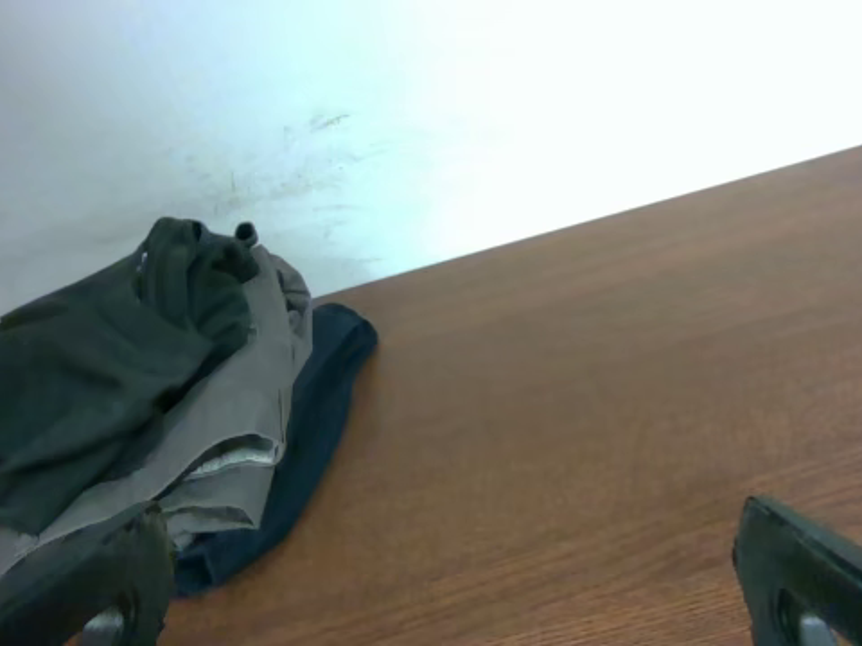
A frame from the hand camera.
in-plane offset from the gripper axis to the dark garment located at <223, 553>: left 12.3 centimeters, then down 17.0 centimeters
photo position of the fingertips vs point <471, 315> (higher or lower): lower
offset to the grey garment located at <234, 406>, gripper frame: left 12.0 centimeters, then down 10.6 centimeters, then forward 19.2 centimeters
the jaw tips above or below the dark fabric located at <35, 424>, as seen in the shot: below
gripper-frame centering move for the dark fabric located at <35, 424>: left 22.2 centimeters, then down 10.9 centimeters
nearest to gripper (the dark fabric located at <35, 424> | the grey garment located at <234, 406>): the grey garment
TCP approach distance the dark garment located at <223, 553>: 15.0 centimeters
